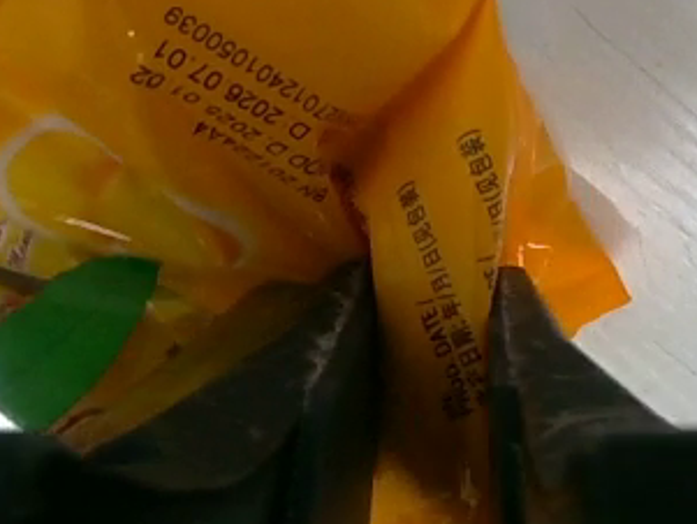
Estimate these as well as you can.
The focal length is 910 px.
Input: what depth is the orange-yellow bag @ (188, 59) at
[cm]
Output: Approx. 11.1 cm.
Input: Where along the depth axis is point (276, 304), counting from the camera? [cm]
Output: Approx. 12.5 cm.
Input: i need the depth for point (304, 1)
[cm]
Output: Approx. 11.1 cm.
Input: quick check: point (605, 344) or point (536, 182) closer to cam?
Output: Point (605, 344).
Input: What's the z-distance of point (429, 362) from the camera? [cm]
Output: Approx. 12.2 cm.
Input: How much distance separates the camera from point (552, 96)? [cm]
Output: Approx. 15.9 cm.
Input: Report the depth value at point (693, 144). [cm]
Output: Approx. 15.7 cm.
